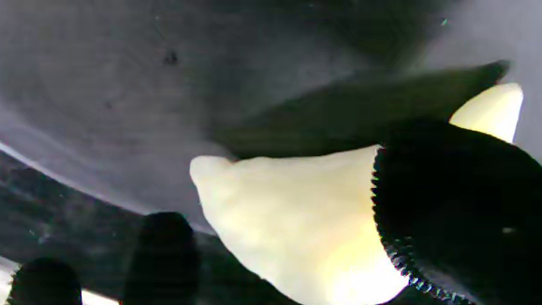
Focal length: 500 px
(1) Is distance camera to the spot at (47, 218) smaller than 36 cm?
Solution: yes
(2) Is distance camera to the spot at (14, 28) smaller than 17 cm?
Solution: yes
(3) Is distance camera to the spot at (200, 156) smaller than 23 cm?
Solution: yes
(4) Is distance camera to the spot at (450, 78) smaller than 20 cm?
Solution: yes
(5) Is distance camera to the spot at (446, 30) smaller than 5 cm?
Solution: no
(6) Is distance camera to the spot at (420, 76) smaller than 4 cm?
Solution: no
